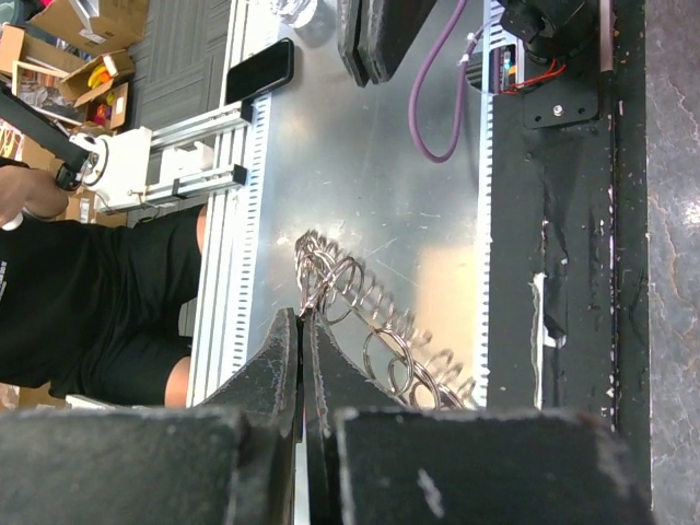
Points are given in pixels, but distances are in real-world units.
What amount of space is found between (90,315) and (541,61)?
35.54 inches

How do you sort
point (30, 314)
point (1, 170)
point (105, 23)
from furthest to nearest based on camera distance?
point (105, 23) > point (30, 314) > point (1, 170)

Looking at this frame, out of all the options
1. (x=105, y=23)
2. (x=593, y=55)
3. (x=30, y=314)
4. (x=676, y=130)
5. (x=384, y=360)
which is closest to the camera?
(x=676, y=130)

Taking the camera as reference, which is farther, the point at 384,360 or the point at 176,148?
the point at 176,148

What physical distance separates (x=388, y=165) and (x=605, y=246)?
0.872ft

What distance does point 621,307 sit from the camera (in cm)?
46.1

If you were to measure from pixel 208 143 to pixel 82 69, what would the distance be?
88.54 inches

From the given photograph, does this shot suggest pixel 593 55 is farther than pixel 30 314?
No

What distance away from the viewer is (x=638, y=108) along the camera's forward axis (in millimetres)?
487

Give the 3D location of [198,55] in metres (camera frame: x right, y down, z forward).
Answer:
(-0.743, -1.016, 2.243)

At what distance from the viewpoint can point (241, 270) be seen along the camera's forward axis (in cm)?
73.1

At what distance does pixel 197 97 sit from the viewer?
2.181m

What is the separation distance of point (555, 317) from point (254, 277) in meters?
0.420

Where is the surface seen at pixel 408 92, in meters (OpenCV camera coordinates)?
(0.074, -0.220, 0.617)

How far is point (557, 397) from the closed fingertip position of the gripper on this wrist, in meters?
0.401

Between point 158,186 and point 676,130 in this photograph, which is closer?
point 676,130

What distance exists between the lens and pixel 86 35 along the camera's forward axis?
2.570m

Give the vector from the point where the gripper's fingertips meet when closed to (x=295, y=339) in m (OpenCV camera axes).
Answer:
(0.002, 0.001, -0.032)

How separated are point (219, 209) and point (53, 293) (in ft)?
1.373

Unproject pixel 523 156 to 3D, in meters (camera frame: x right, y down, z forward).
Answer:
(0.184, -0.113, 0.522)

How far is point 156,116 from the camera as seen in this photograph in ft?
7.752

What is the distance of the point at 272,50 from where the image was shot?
2.463 ft

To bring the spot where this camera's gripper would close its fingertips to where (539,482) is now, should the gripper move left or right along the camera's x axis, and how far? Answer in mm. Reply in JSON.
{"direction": "right", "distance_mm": 28}

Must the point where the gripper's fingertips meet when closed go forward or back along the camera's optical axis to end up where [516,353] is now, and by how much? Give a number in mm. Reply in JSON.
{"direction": "forward", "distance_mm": 345}

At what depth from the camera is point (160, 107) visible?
2.358m

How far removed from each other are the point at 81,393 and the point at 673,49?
3.607 ft

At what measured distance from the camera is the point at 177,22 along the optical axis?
239.7cm
